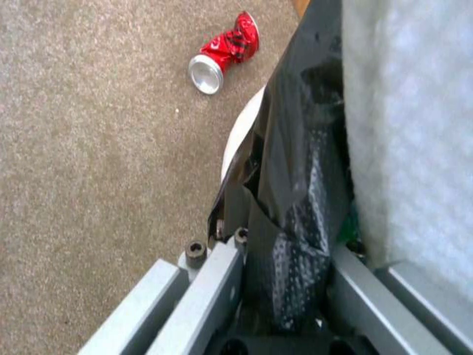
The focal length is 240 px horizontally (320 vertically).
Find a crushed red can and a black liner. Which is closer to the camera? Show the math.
Crushed red can: at (224, 52), depth ≈ 36.8 cm
Black liner: at (290, 222), depth ≈ 7.3 cm
Comparison: 7.3 < 36.8
Answer: black liner
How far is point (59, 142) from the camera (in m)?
0.315
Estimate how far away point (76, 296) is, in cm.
28.4
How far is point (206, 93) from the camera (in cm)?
38.7
